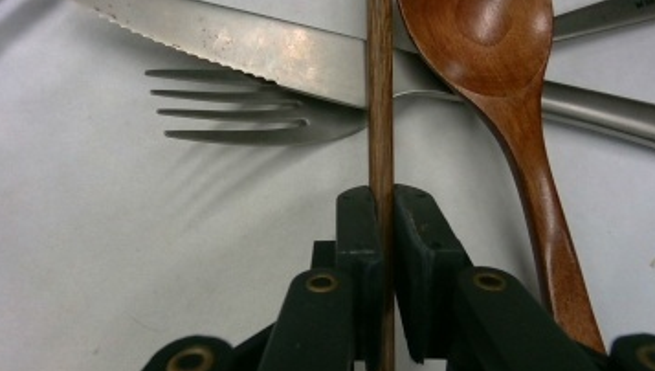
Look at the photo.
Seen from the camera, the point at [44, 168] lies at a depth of 4.4 in.
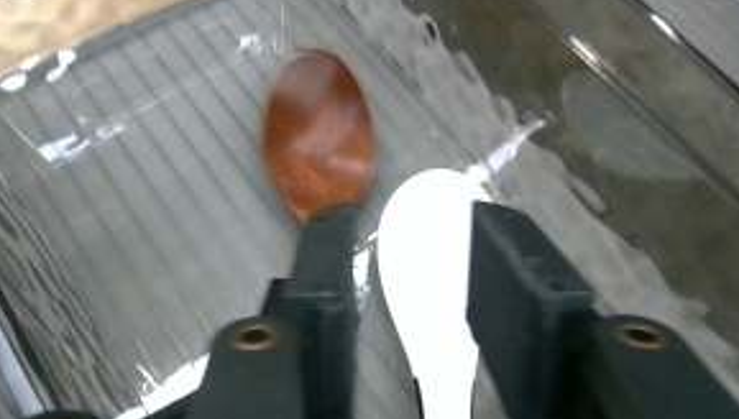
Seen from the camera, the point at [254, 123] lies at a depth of 8.6 in.
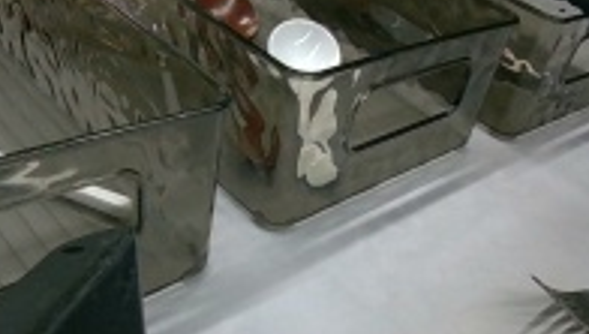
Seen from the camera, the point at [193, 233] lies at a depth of 9.3 in.
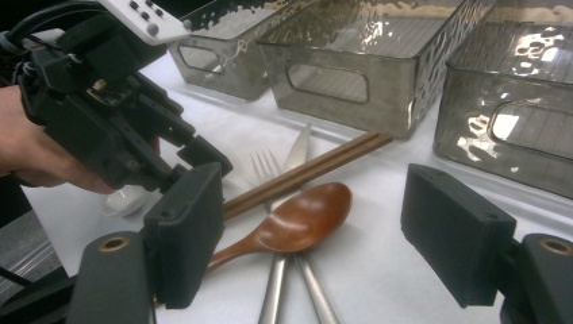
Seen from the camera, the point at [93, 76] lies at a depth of 6.6 in.
